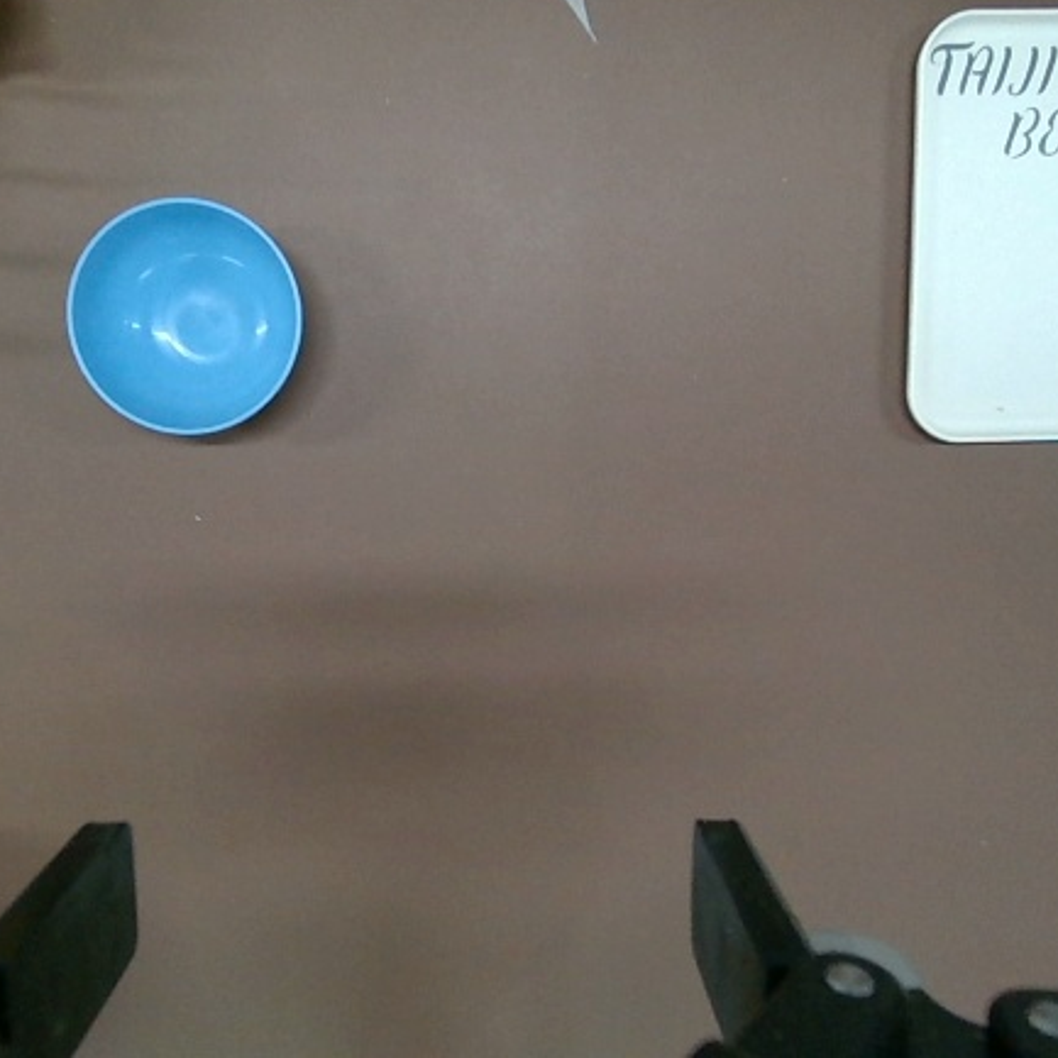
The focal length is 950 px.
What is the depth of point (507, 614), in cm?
61.6
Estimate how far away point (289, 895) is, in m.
0.634
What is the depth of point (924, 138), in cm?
58.7
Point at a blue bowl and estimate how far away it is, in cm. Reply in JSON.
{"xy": [184, 299], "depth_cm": 57.4}
